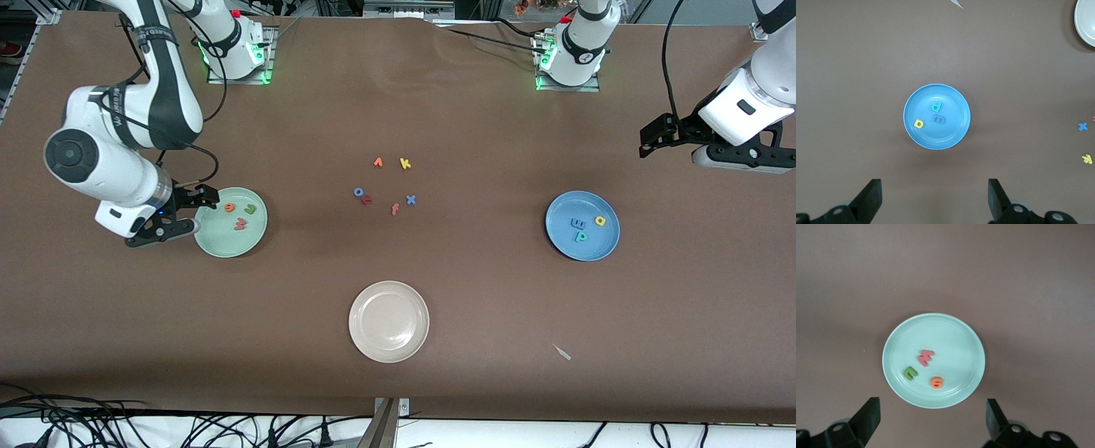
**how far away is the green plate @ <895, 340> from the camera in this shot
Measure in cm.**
roughly 35cm

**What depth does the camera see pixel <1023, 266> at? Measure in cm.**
roughly 33cm

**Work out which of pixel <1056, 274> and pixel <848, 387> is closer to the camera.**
pixel <1056, 274>

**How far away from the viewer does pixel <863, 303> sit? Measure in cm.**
roughly 35cm

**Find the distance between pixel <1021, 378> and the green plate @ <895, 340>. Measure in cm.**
roughly 28cm

